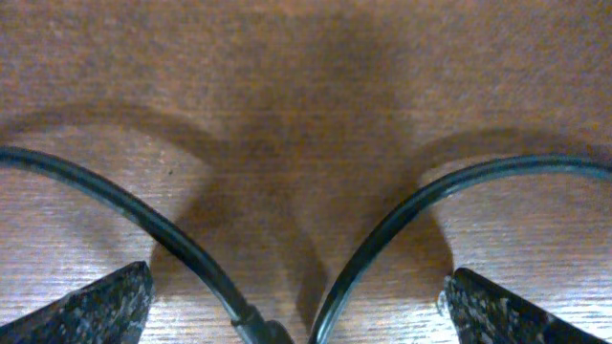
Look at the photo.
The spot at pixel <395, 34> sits 9.7cm from the camera.
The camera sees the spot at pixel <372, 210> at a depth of 10.2cm.
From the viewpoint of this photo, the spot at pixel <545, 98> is 9.7cm away.
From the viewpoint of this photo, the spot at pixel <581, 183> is 9.9cm away.
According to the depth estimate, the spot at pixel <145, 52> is 9.9cm from the camera.
